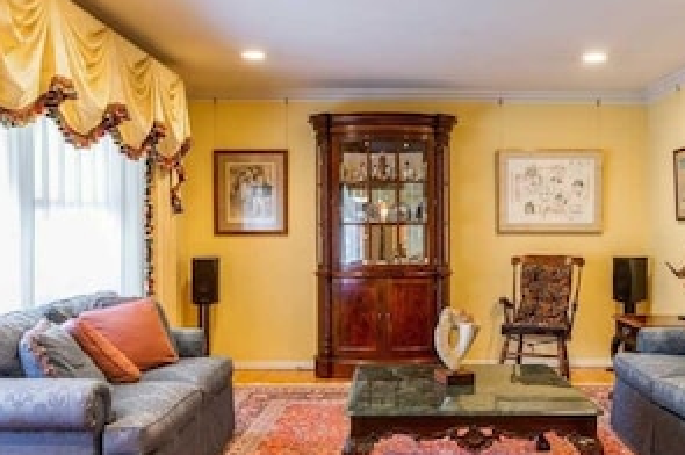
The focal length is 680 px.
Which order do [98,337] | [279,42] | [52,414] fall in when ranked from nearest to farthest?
[52,414] < [98,337] < [279,42]

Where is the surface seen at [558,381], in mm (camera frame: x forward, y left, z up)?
(3292, -1098, -781)

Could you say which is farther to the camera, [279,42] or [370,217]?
[370,217]

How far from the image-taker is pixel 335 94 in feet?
19.8

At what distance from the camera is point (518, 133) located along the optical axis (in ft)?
19.6

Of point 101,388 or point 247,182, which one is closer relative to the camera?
point 101,388

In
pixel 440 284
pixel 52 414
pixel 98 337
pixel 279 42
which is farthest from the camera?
pixel 440 284

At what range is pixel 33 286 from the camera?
4091mm

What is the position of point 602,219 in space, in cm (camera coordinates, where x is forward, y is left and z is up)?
(590, -237, 7)

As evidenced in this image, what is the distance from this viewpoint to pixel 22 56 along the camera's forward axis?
3.12m

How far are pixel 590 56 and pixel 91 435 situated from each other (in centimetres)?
399

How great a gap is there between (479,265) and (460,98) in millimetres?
1508

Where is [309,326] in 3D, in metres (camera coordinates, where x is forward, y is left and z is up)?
(6.12, 0.27, -0.89)

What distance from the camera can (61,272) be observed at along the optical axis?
432 cm

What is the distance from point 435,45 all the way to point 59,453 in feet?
10.8

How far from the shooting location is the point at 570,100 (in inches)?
234

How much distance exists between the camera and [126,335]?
12.3ft

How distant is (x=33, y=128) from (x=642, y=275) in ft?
15.1

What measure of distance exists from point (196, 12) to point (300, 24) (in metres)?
0.60

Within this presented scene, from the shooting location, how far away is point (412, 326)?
18.3 feet

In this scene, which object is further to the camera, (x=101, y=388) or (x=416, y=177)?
(x=416, y=177)

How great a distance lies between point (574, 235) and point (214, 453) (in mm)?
3753

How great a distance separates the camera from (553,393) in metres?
3.04
